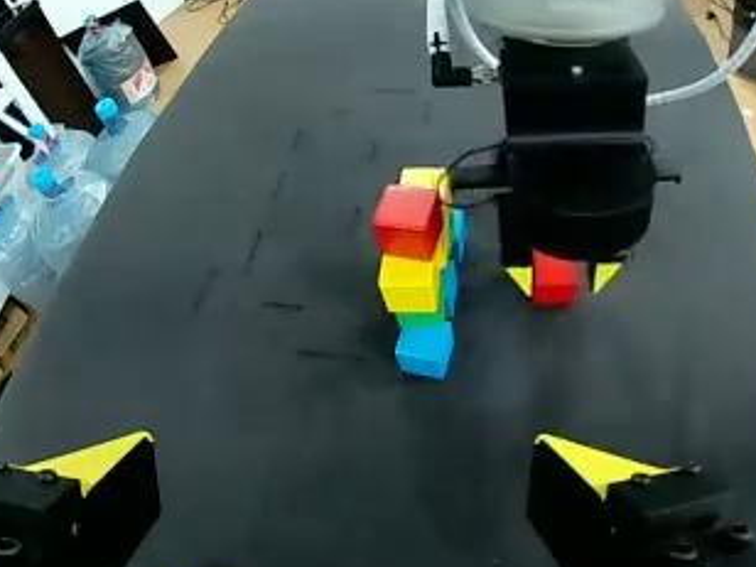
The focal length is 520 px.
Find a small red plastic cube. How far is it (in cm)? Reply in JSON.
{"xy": [406, 224], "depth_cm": 27.1}
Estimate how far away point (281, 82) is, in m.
0.60
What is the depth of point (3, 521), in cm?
6.1
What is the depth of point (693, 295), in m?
0.32
